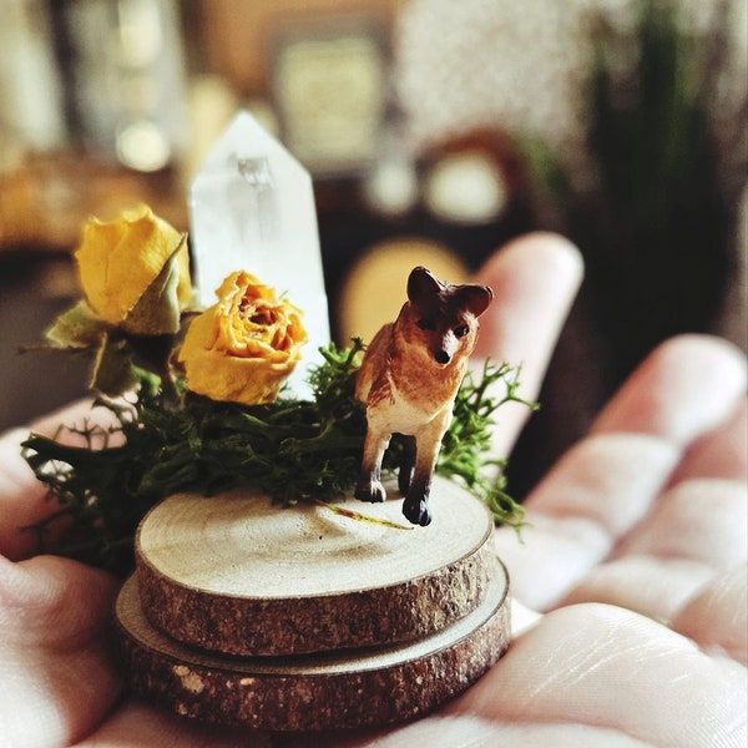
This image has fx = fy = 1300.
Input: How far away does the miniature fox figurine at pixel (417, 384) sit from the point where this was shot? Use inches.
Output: It's about 5.0 inches away.
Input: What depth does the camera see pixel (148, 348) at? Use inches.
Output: Around 5.6 inches.
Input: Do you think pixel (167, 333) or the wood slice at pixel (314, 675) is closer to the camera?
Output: Closer: the wood slice at pixel (314, 675)
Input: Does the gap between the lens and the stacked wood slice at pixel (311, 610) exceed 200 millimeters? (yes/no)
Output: No.
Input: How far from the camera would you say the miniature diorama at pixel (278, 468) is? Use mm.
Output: Roughly 138 millimeters.
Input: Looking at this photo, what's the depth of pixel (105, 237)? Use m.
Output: I'd estimate 0.139 meters.
